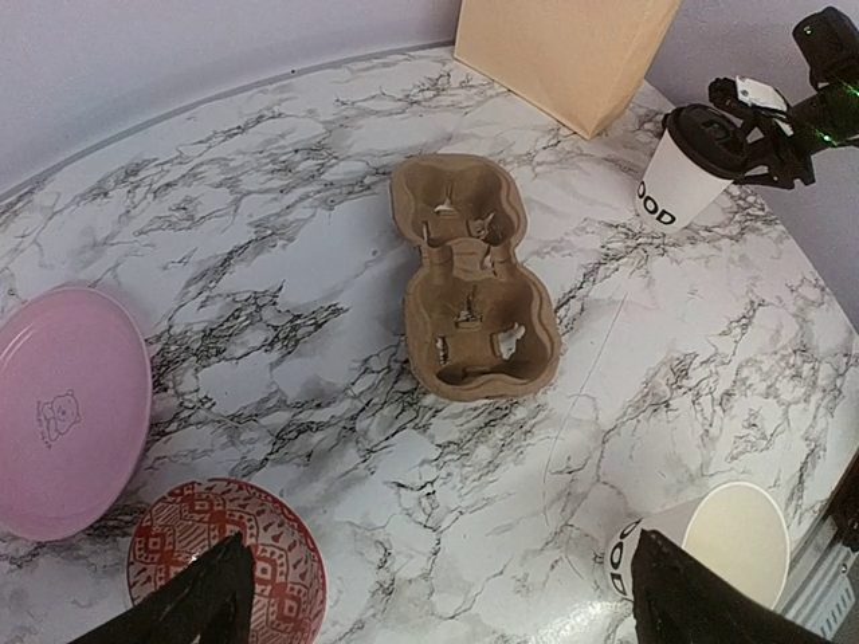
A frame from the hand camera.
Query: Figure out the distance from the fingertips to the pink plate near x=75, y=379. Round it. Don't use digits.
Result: Thirteen inches
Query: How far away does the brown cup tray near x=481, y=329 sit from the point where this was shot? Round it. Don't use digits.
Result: Fourteen inches
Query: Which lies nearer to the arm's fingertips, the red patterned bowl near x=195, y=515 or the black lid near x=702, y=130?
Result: The red patterned bowl
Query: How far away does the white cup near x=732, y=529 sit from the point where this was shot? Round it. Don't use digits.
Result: Nine inches
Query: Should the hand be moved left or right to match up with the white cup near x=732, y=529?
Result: Right
